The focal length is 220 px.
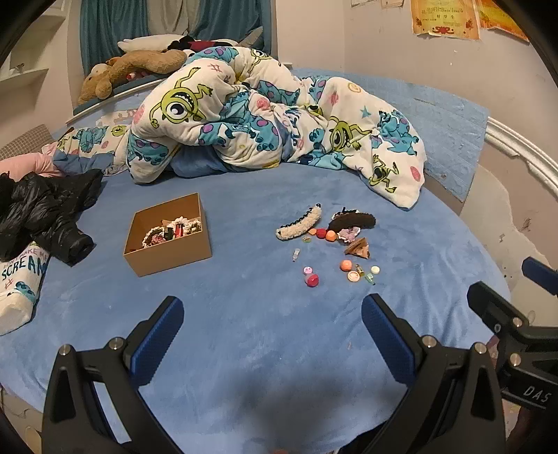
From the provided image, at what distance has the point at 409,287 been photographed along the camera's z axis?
14.48 inches

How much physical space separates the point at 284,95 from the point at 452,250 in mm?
859

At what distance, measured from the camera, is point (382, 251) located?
447 mm

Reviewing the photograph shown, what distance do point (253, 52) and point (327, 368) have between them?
1.15m

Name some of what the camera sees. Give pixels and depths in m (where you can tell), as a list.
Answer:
- black jacket (42, 213)
- orange ball (345, 265): 0.412 m
- red cap (312, 279): 0.395 m
- dark fuzzy hair clip (354, 220): 0.490 m
- cream fuzzy hair clip (299, 227): 0.498 m
- printed pillow (21, 279)

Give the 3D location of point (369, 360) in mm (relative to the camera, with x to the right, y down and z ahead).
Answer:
(156, 206, 280)

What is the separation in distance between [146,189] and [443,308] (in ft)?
3.46

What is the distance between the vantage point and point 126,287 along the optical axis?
41.5 centimetres

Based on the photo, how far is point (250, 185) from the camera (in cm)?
71.5

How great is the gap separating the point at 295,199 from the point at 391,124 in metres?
0.55

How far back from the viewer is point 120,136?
0.97 m

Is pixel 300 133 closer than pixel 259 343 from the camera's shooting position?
No

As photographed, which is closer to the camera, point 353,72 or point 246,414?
point 246,414

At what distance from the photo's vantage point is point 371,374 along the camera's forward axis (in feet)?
0.86

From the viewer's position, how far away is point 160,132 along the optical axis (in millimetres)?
604

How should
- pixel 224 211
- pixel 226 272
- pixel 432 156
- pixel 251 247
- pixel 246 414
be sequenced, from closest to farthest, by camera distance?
pixel 246 414
pixel 226 272
pixel 251 247
pixel 224 211
pixel 432 156

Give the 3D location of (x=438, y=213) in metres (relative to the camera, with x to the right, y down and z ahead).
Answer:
(0.527, -0.066, 0.533)

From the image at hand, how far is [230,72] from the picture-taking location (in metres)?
0.66
